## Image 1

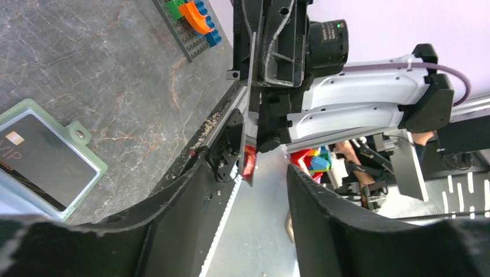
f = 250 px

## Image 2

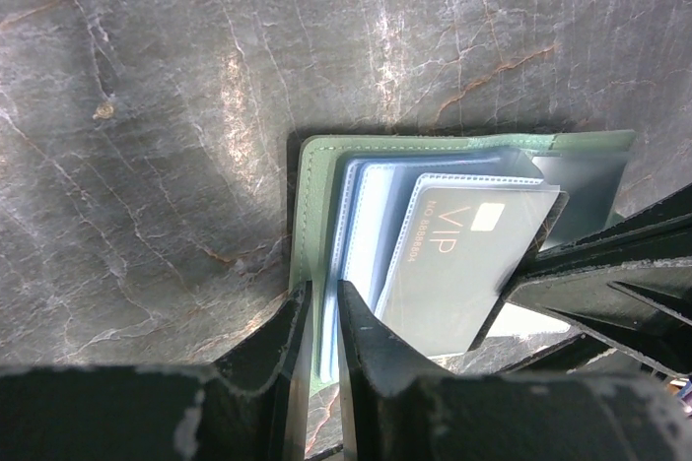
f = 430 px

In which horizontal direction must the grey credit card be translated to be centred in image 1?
right
